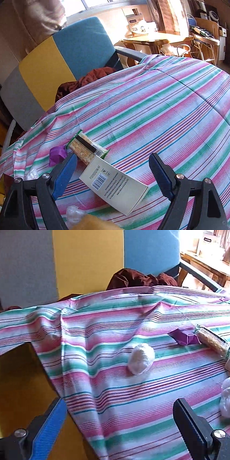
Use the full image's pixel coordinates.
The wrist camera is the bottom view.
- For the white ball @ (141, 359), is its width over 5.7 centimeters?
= No
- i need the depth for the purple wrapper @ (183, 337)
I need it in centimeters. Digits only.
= 32.5
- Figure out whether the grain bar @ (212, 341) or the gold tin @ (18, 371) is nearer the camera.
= gold tin
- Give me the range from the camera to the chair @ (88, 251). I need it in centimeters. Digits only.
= 73.3
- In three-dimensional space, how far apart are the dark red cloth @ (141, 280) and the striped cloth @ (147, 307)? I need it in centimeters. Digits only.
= 26.4
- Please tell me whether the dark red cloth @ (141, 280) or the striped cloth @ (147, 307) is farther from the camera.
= dark red cloth
